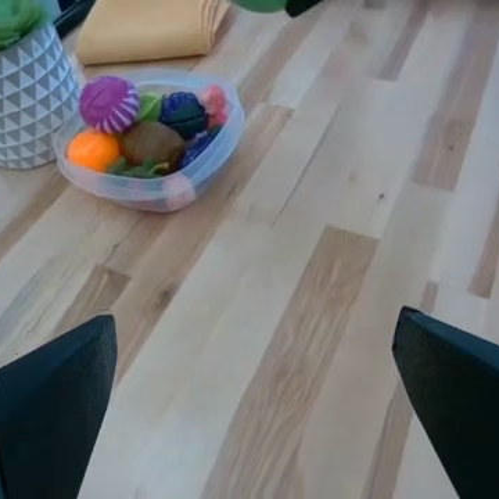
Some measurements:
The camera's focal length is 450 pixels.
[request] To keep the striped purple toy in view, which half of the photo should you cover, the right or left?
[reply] right
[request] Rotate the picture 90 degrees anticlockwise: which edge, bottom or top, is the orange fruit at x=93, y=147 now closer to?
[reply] bottom
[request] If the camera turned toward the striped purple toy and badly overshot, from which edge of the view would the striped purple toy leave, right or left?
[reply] right
